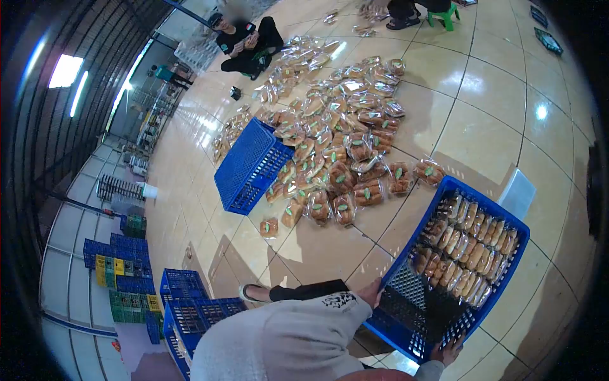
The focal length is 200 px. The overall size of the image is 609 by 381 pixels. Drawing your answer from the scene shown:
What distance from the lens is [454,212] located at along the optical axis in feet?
1.655

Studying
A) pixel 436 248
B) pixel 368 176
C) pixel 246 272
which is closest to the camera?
pixel 436 248

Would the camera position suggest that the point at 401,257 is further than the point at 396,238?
No

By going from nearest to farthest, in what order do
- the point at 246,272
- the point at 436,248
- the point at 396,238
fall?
1. the point at 436,248
2. the point at 396,238
3. the point at 246,272

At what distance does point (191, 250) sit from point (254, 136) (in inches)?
62.48

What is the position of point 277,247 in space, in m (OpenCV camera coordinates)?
(-0.154, 0.321, 1.094)

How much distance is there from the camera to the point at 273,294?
81.4cm

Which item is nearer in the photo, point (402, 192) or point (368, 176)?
point (402, 192)

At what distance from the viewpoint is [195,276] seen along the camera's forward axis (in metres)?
1.587

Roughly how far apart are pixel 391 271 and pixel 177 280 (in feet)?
6.193

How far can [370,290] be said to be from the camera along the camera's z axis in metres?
0.536

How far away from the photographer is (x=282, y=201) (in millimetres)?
1121

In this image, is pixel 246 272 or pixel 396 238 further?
pixel 246 272

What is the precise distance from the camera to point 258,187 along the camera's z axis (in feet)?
3.990

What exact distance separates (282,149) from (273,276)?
75.0 cm

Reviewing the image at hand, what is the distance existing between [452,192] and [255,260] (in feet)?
3.767

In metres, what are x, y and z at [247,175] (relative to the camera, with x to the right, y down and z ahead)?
(-0.341, -0.099, 1.145)

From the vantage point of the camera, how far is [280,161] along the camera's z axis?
118.2 centimetres

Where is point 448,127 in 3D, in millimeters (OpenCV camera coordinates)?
(672, -297, 686)

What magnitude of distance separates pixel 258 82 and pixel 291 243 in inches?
68.73

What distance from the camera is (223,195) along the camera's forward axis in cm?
125.1

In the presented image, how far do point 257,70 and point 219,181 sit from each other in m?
1.450

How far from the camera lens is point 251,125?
1.248m
